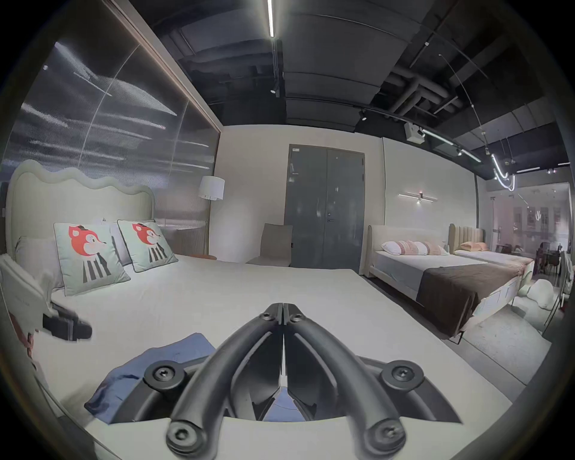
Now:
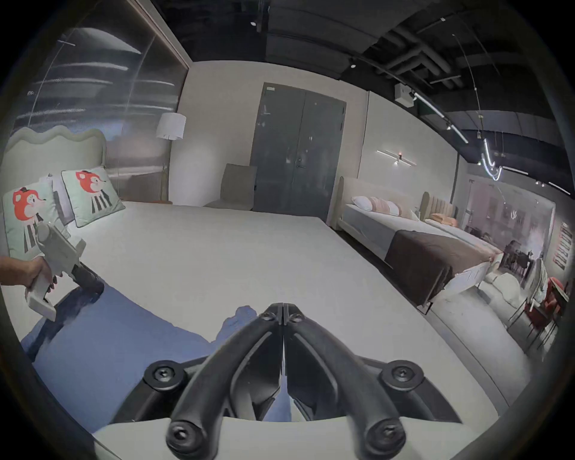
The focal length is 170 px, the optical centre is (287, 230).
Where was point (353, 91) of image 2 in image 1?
[368, 141]
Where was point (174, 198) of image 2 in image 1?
[218, 254]
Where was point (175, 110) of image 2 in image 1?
[212, 169]
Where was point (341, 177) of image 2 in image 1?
[369, 226]
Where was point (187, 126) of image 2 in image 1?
[226, 189]
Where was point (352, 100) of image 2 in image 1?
[369, 151]
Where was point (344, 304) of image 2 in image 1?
[373, 334]
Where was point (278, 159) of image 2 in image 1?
[310, 214]
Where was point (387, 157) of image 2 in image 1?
[409, 199]
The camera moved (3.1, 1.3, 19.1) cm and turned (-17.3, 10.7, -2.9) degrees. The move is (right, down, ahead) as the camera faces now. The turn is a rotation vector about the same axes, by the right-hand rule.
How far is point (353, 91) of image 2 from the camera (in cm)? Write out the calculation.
Match in image 1: (368, 141)
Lens distortion: too large to triangulate
Depth ≈ 227.4 cm
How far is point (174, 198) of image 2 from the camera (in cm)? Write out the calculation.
Match in image 1: (218, 254)
Lens distortion: too large to triangulate
Depth ≈ 232.8 cm
